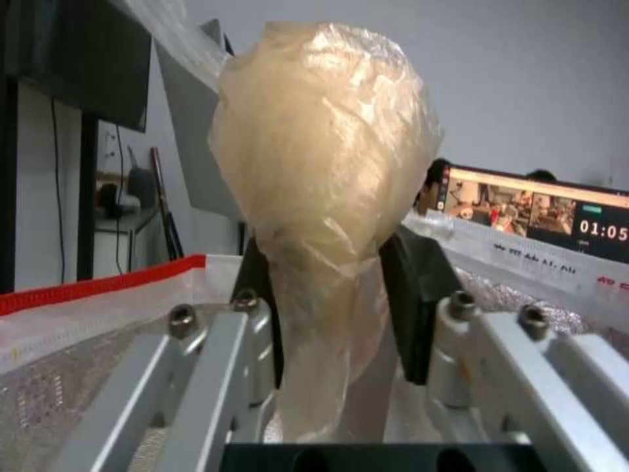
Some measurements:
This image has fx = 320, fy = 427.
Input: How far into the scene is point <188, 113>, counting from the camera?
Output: 1.6 metres.
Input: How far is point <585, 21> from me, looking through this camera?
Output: 3.2 metres.
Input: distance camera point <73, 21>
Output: 0.7 metres.
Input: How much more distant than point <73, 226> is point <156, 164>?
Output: 1.3 metres.
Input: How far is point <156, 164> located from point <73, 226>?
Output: 1.4 metres.
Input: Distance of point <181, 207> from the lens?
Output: 2.6 metres.
